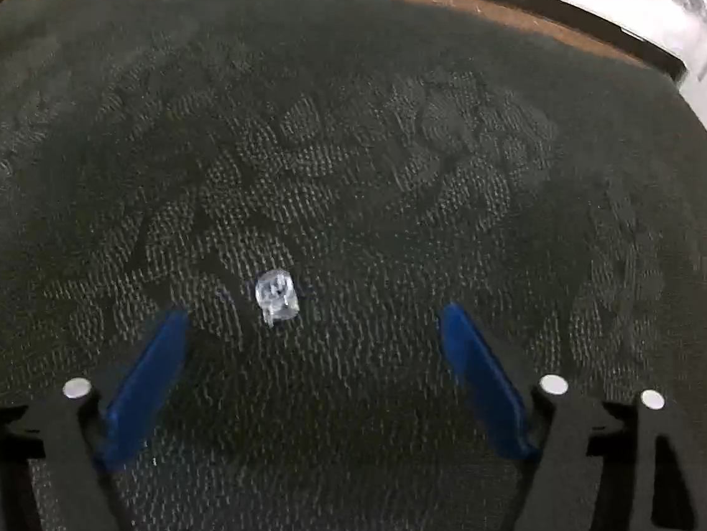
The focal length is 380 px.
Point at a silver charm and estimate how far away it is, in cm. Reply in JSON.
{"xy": [275, 289], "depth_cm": 11.8}
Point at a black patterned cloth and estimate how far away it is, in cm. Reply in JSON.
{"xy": [143, 145], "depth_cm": 15.4}
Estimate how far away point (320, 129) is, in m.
0.157
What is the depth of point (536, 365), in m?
0.102
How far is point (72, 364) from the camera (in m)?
0.102
